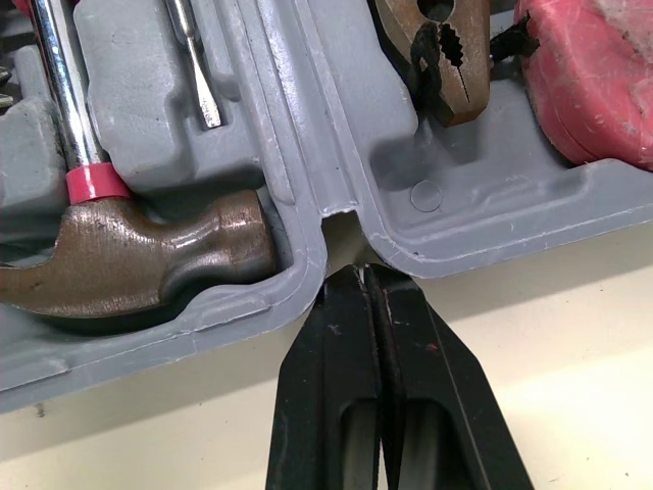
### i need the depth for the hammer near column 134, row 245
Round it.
about 9 cm

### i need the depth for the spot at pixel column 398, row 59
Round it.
about 9 cm

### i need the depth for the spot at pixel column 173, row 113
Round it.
about 9 cm

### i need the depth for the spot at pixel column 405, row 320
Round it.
about 7 cm

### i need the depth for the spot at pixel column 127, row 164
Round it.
about 9 cm

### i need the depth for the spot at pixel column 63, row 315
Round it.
about 9 cm

